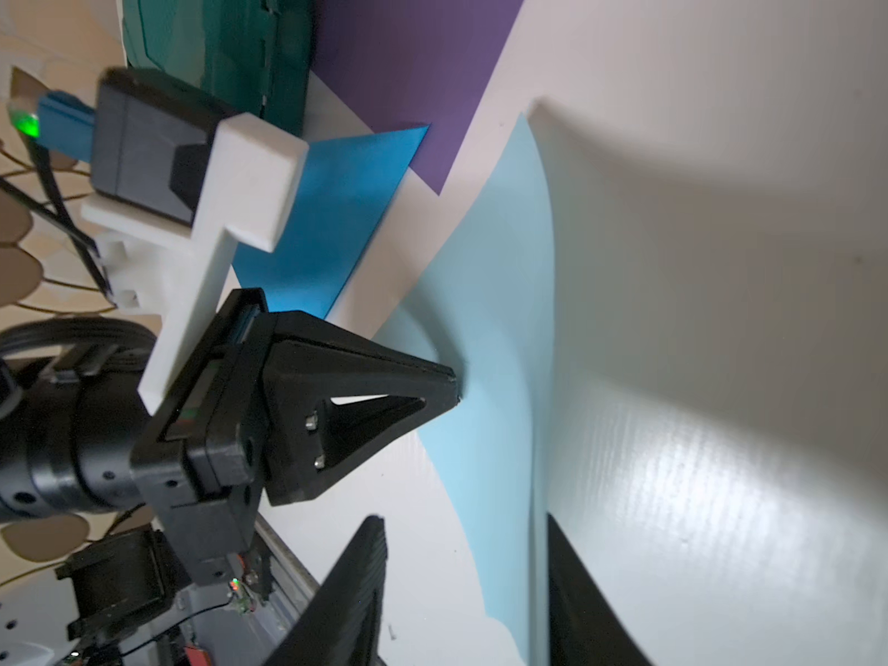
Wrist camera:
hand lined up w/ the paper seen at (x=494, y=289) to within 2 centimeters?
no

Give the along-axis distance from the fingertip plane to the paper seen at (x=494, y=289). Tell me briefly.
Estimated 7.9 centimeters.

